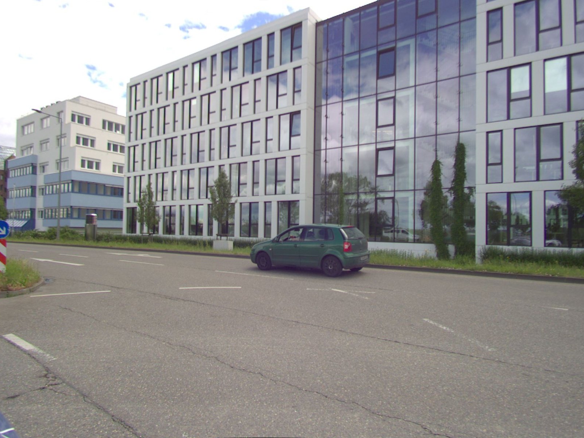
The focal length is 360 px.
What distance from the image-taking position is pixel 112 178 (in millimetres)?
55175

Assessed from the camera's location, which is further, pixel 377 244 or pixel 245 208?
pixel 245 208

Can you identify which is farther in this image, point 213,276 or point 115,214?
point 115,214

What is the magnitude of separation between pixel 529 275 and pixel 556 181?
13651 millimetres

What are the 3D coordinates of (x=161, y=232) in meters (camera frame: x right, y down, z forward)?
(-13.93, 1.37, 37.80)

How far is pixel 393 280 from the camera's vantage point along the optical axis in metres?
9.34

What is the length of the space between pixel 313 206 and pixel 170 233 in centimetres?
1668

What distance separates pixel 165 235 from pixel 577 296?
35.3 meters

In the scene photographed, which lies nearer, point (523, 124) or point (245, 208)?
point (523, 124)

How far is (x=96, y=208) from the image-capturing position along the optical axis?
174 feet

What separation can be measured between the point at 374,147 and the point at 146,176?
83.3 feet

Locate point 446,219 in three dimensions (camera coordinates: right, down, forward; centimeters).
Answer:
(1121, 1, 2750)

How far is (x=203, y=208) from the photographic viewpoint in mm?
34352

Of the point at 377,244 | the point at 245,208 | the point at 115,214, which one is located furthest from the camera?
the point at 115,214

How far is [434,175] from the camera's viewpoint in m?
24.5

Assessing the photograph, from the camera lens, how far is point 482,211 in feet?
72.4

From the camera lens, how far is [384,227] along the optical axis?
26.4 metres

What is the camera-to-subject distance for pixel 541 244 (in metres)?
20.6

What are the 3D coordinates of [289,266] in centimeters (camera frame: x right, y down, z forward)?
(-9, 139, 1106)

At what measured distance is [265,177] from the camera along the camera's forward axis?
3090 centimetres

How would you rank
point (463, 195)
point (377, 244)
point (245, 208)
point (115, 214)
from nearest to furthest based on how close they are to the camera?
1. point (377, 244)
2. point (463, 195)
3. point (245, 208)
4. point (115, 214)

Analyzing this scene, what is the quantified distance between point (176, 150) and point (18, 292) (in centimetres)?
3104

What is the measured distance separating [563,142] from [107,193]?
5609cm
